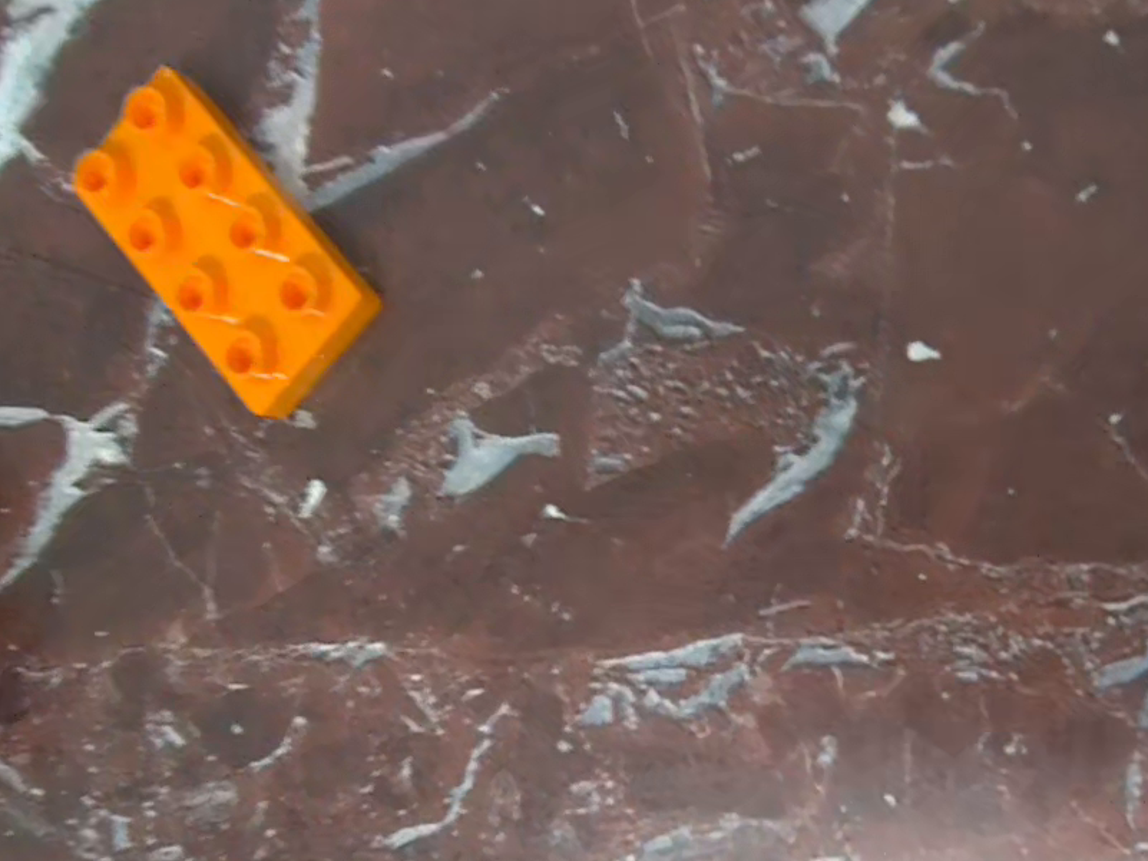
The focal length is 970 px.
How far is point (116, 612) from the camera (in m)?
0.21
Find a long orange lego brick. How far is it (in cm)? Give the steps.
Pixel: (238, 261)
Opposite edges: (116, 124), (328, 370)
Apparent span = √((328 - 116)² + (370 - 124)²) = 325 px
True span ≈ 6.6 cm
Distance from the camera = focal length × true span / apparent span = 970 × 6.6 / 325 = 19.7 cm
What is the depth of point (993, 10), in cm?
17.3
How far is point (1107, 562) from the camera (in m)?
0.17
